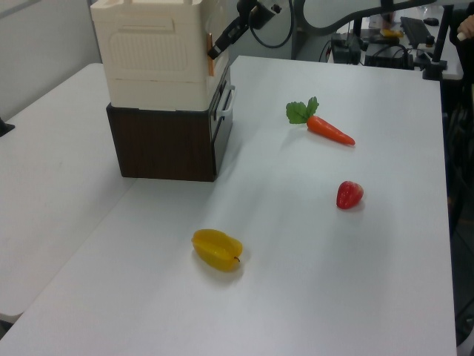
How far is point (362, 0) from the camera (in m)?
0.799
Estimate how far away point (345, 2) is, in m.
0.804
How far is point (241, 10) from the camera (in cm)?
95.6
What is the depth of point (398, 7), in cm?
80.0
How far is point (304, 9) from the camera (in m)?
0.824
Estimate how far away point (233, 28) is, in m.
0.967
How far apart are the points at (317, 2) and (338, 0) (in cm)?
3.6
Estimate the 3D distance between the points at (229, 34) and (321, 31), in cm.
21.1
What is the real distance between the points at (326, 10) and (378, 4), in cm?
9.0
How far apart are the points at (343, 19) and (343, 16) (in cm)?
0.6
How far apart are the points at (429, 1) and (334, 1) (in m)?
0.164
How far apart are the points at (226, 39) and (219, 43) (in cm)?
3.2
